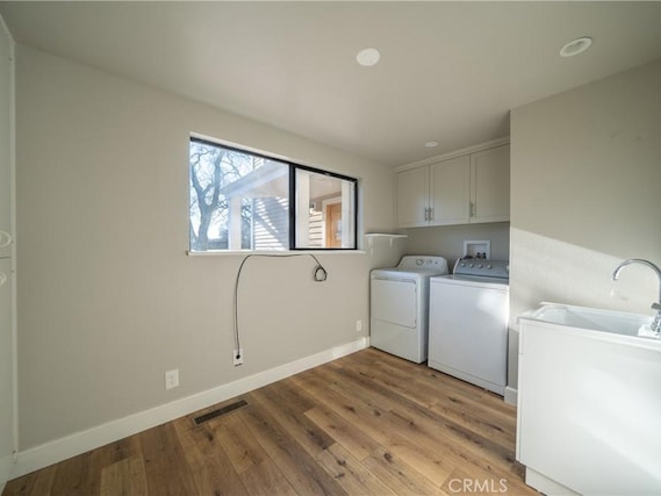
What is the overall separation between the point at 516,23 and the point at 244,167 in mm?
2070

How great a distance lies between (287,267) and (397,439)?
5.27ft

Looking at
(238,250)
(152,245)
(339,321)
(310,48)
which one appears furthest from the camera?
(339,321)

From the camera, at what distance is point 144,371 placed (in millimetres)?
1829

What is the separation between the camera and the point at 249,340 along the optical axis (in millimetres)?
2303

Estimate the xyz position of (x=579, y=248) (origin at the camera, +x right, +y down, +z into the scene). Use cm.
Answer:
(173, 0, 173)

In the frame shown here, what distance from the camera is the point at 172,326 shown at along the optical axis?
1.94 m

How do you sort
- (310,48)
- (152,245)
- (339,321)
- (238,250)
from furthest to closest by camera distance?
(339,321), (238,250), (152,245), (310,48)

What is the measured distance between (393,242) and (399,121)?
1.69m

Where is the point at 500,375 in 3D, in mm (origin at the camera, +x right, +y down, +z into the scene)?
(1440, 1079, 2135)

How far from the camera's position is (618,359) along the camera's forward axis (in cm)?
108

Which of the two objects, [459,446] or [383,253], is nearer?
[459,446]

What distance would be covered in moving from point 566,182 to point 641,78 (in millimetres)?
677

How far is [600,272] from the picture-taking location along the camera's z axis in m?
1.65

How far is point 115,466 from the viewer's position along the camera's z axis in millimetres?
1527

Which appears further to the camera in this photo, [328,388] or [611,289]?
[328,388]

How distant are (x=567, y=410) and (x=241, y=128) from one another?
9.26ft

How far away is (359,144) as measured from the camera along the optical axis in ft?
9.27

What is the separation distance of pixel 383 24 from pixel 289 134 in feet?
4.70

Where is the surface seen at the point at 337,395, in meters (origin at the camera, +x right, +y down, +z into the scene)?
(0.07, 1.24, 2.19)

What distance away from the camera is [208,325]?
2.09m

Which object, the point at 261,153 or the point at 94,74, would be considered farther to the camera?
the point at 261,153

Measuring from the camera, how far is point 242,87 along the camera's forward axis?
1.85 m
